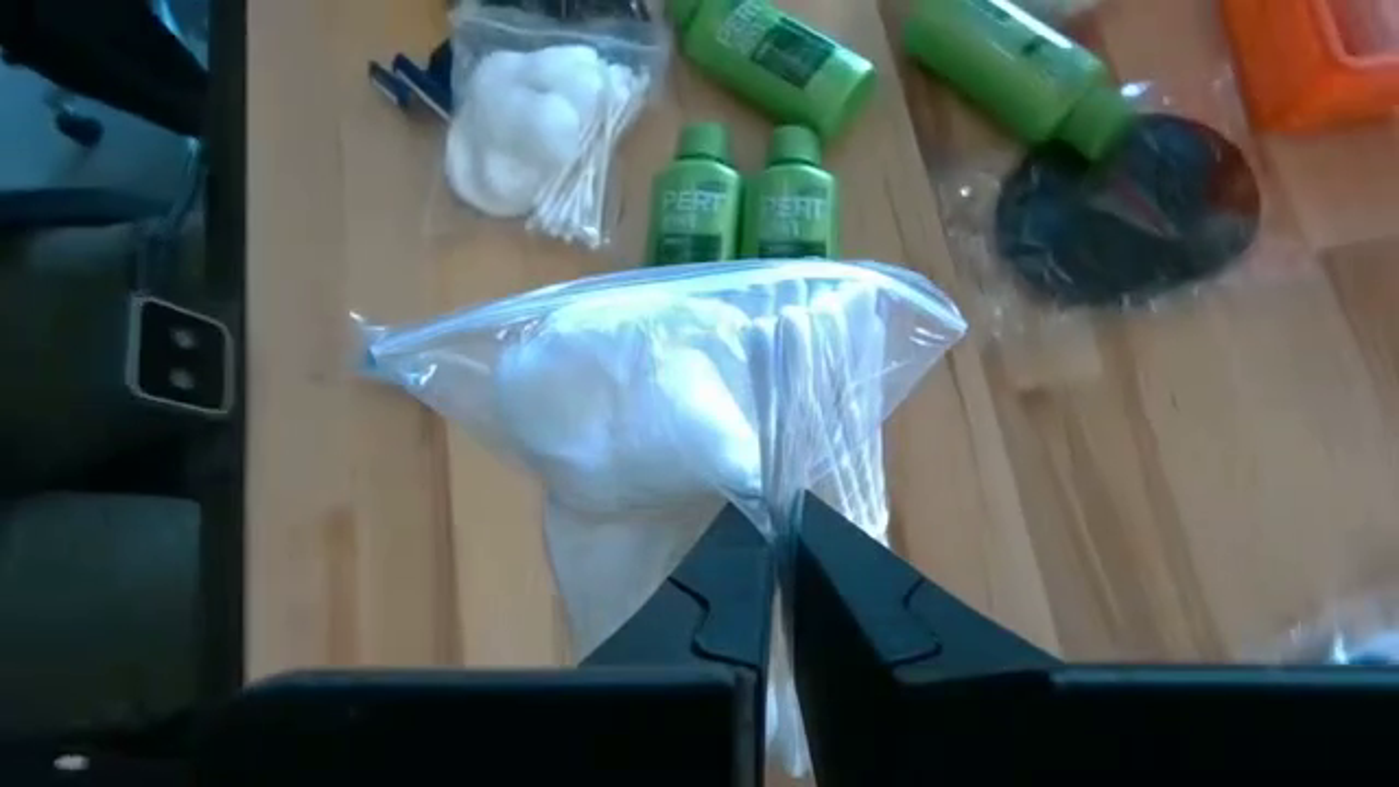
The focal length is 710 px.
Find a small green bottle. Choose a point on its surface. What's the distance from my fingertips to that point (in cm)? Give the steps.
Where the fingertips would meet: at (781, 512), depth: about 10.9 cm
Small green bottle: at (696, 186), depth: about 28.0 cm
Ahead = object depth - fingertip depth = 28.0 - 10.9 = 17.1 cm
Right of the fingertips: about -1.7 cm
Down from the fingertips: about -10.0 cm
Total distance = sqrt(ahead^2 + right^2 + down^2) = sqrt(17.1^2 + (-1.7)^2 + (-10.0)^2) = 19.9 cm
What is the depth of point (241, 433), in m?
0.302
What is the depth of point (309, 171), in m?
0.334
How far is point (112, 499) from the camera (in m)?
0.298
